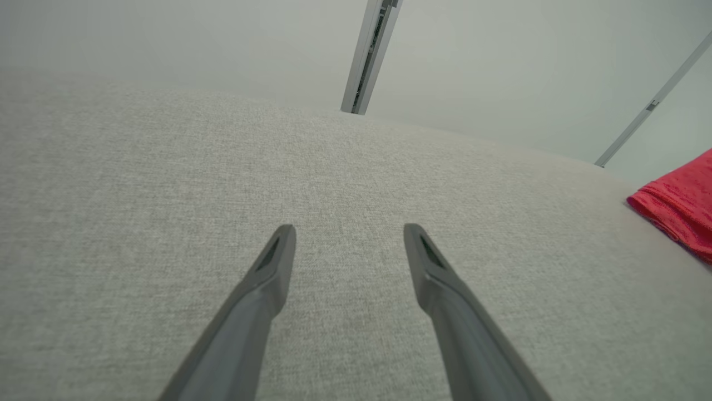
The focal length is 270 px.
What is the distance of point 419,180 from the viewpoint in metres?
0.223

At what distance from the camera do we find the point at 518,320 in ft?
0.465

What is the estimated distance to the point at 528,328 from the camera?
140mm

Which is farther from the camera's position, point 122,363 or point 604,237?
point 604,237

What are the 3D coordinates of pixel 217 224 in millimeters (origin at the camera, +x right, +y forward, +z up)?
(-69, 136, -5)

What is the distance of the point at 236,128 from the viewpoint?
21.5cm

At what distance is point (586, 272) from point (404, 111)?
0.620 meters

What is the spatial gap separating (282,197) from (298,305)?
7.1 cm

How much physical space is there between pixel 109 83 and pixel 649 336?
17.81 inches

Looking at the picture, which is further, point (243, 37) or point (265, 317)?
point (243, 37)

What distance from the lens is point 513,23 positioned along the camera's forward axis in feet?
2.033

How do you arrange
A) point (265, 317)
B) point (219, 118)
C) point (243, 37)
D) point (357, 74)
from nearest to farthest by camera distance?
point (265, 317) < point (219, 118) < point (243, 37) < point (357, 74)

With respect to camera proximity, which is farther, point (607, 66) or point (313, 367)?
point (607, 66)

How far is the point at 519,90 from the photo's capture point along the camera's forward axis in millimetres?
745

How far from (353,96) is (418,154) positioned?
466mm

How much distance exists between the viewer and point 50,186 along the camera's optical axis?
0.414 feet

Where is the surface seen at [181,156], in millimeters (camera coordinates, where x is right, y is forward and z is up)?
(-110, 169, 37)

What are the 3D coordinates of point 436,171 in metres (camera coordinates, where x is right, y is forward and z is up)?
(0.074, 0.246, 0.038)

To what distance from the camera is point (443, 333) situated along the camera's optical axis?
70 millimetres

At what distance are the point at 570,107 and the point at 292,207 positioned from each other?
102.4 cm

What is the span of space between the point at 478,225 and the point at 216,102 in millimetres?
245

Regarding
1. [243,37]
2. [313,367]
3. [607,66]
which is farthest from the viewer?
[607,66]

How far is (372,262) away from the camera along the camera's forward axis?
14.4 centimetres
